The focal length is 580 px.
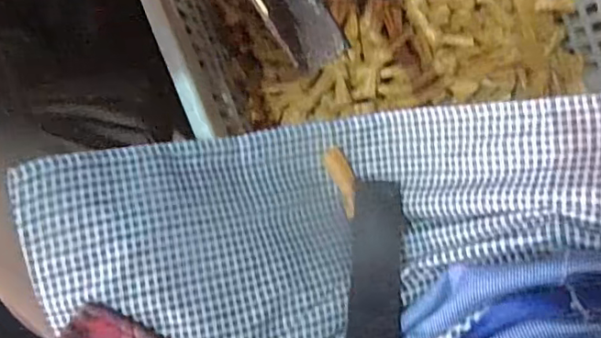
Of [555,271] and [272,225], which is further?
[272,225]

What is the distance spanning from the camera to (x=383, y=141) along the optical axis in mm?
413

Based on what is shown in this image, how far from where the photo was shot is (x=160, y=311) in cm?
35.1

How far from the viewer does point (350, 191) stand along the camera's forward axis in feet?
1.360

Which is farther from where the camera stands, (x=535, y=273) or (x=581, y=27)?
(x=581, y=27)

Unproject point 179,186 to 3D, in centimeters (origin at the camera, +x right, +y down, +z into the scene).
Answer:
(-7.9, 1.2, 37.7)

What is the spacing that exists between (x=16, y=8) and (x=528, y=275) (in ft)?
2.050

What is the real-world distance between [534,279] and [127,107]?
61.9 cm

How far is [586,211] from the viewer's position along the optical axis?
1.085ft

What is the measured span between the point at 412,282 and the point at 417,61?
0.833 feet

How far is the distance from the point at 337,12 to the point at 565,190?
308mm

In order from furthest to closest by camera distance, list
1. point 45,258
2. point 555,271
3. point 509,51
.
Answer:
1. point 509,51
2. point 45,258
3. point 555,271

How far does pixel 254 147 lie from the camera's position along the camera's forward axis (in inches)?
15.96

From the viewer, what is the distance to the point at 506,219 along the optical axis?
358mm

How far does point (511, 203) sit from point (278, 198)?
0.151m

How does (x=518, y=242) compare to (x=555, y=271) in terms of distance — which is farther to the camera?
(x=518, y=242)

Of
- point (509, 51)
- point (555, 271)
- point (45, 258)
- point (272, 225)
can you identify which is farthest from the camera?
point (509, 51)

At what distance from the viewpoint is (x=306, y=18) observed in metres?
0.283

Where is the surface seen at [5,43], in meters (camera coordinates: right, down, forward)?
(-0.345, -0.147, 0.665)

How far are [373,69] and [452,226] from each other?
0.694 ft

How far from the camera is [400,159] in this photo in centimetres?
40.9

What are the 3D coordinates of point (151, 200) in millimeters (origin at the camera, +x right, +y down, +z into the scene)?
(-94, 20, 365)

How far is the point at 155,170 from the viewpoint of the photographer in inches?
14.61
